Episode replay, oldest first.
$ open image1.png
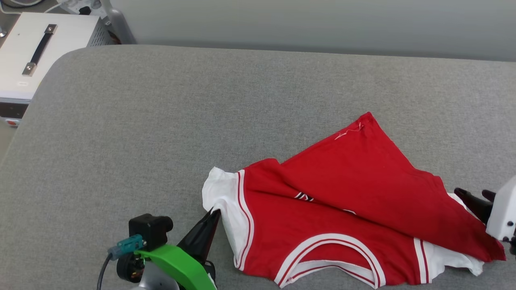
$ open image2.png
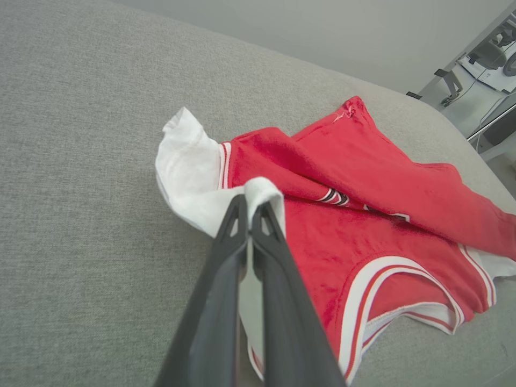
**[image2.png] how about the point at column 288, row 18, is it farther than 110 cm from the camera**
no

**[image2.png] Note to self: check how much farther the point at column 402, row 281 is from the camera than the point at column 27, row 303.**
11.1 cm

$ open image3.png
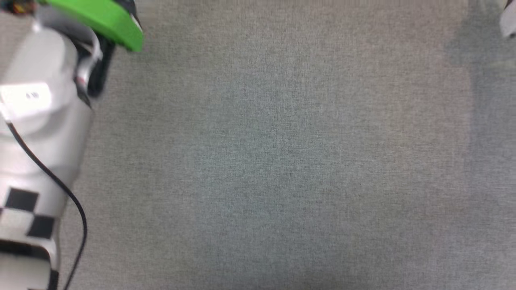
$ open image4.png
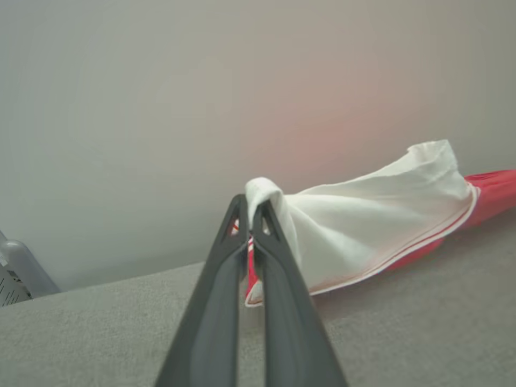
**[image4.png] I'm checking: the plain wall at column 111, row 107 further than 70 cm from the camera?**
no

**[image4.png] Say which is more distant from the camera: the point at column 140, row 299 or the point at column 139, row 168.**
the point at column 139, row 168

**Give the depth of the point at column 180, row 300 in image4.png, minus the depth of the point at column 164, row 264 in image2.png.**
5.9 cm

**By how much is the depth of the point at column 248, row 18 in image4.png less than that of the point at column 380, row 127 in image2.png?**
8.3 cm

